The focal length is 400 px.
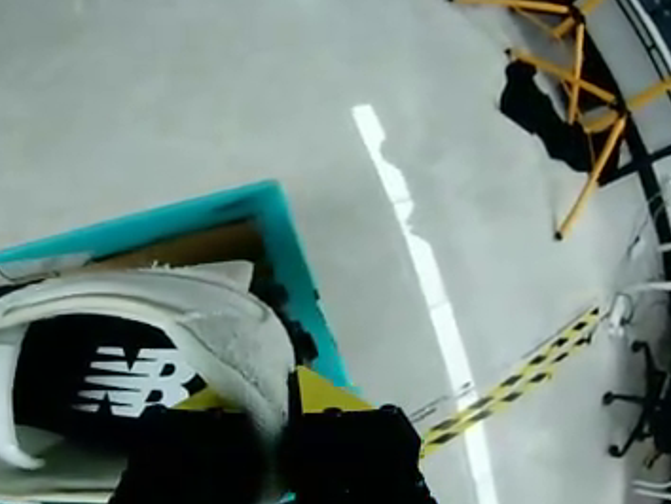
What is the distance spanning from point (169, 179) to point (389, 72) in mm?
977

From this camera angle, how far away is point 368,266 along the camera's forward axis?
4.497 feet

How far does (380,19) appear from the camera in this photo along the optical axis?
1.580 m

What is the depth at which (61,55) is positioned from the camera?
1.126 metres

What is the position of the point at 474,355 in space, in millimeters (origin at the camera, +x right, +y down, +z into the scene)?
(547, 399, 1460)

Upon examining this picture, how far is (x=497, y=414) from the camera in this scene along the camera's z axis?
1.467 metres

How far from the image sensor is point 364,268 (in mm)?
1363

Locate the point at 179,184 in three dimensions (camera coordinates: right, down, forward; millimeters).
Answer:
(-500, -216, 1211)

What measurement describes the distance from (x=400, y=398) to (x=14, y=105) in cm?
177.4

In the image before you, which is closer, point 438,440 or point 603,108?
point 438,440

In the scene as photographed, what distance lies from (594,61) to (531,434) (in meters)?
2.254

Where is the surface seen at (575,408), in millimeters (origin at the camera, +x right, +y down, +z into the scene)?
(1217, 779, 1633)

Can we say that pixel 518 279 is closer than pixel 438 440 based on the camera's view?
No

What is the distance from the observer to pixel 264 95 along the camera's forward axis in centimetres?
134.9

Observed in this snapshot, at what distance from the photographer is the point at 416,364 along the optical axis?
1.376 m

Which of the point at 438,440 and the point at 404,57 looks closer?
the point at 438,440

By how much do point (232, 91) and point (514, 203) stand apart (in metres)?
1.250

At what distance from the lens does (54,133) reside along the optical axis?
1.092 metres

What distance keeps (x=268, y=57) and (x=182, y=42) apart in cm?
33.5

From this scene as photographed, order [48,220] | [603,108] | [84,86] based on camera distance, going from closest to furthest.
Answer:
[48,220], [84,86], [603,108]

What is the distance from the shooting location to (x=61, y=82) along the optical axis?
1117 mm

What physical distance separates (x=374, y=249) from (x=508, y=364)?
770 mm

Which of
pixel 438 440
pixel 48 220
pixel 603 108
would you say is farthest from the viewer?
pixel 603 108
